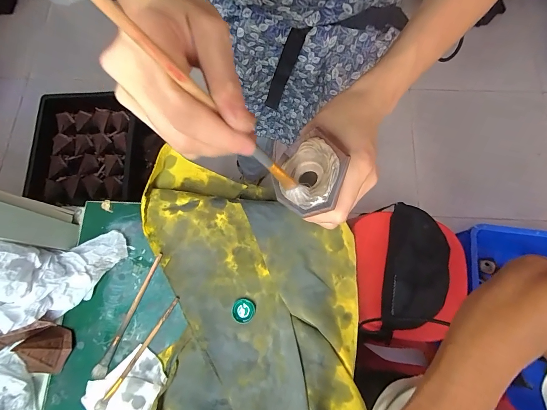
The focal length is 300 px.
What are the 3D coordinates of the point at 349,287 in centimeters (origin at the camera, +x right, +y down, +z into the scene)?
(11.1, 12.2, 43.7)

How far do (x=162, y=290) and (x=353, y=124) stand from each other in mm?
359

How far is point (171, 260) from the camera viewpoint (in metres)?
0.45

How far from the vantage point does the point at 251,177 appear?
1.08 meters

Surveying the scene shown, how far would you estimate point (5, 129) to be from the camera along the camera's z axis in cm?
123.9

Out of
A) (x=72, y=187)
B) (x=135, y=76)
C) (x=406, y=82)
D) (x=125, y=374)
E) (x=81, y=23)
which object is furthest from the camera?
(x=81, y=23)

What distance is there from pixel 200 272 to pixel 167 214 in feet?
0.35

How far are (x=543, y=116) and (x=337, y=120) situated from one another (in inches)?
60.66

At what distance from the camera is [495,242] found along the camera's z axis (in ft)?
3.55

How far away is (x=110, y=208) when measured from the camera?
471 millimetres

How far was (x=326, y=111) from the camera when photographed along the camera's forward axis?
0.25 metres

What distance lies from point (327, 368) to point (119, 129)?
0.91 metres

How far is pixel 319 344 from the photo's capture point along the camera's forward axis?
0.40m

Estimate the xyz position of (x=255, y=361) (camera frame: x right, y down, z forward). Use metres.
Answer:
(-0.025, 0.217, 0.411)

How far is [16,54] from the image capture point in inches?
51.80

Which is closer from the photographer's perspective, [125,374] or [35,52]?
[125,374]

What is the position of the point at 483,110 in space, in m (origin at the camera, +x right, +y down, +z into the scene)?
(0.973, -0.436, 1.379)

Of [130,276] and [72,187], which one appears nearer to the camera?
[130,276]

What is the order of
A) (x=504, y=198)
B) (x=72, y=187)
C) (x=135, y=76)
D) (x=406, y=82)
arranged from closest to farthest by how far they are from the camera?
1. (x=135, y=76)
2. (x=406, y=82)
3. (x=72, y=187)
4. (x=504, y=198)

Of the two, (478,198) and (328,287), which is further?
(478,198)

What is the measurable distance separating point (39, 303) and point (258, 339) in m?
0.29

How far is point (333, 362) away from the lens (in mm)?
389

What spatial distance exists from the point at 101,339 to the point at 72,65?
1498 millimetres
